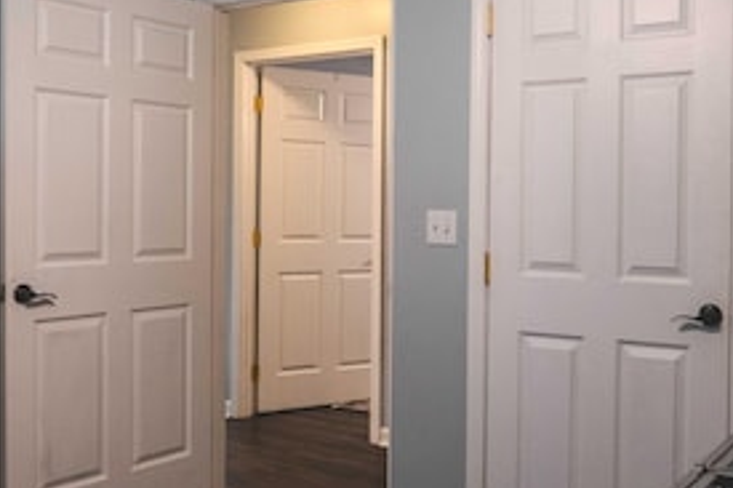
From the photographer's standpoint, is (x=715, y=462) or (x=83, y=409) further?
(x=83, y=409)

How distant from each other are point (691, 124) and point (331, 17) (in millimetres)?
2669

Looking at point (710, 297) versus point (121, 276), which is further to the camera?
point (121, 276)

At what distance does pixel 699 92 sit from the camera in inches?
99.6

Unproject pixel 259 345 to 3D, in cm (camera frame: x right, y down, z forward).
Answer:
(-61, 58, 527)

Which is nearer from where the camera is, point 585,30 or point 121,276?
point 585,30

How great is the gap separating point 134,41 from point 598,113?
1761 millimetres

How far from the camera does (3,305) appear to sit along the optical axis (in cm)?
307

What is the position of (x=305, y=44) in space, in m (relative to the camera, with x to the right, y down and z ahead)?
(-0.33, -1.09, 4.88)

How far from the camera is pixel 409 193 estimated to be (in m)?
3.10

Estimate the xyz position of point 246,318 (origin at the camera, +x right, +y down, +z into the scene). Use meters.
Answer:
(-0.68, 0.43, 5.21)

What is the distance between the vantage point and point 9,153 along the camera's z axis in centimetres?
304

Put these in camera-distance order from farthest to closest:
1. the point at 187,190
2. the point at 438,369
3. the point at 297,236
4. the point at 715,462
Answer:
1. the point at 297,236
2. the point at 187,190
3. the point at 438,369
4. the point at 715,462

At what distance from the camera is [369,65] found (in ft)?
18.4

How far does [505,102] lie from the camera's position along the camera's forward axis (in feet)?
9.40

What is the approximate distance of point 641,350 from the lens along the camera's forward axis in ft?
8.74

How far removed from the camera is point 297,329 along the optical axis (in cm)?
539

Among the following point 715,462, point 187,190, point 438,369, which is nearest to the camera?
point 715,462

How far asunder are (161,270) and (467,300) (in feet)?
4.16

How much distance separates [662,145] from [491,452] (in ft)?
3.69

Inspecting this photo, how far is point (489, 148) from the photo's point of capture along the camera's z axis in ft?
9.53

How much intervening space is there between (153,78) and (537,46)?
4.94 ft

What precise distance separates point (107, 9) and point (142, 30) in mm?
163
